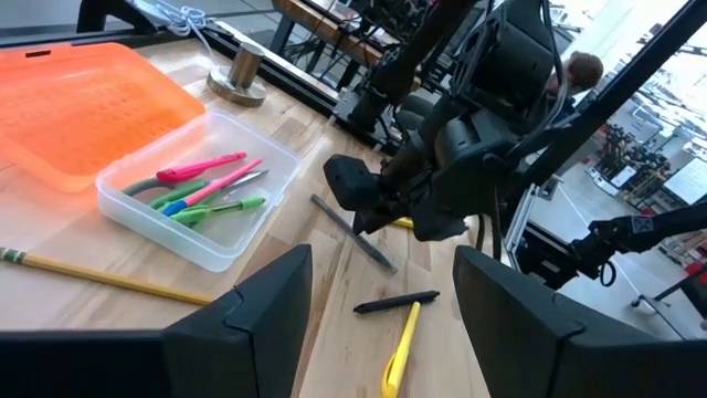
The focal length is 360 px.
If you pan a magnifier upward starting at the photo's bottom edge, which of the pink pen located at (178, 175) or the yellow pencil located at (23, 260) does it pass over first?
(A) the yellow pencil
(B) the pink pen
A
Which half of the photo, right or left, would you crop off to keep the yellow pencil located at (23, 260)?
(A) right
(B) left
A
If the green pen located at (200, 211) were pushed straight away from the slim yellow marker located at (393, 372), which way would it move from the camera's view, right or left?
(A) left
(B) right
A
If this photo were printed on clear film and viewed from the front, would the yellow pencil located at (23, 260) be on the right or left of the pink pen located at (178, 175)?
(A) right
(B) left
B
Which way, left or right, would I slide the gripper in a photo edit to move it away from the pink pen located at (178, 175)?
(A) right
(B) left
A
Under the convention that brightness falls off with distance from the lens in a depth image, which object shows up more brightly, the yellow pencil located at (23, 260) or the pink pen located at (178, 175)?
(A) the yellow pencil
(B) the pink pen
A
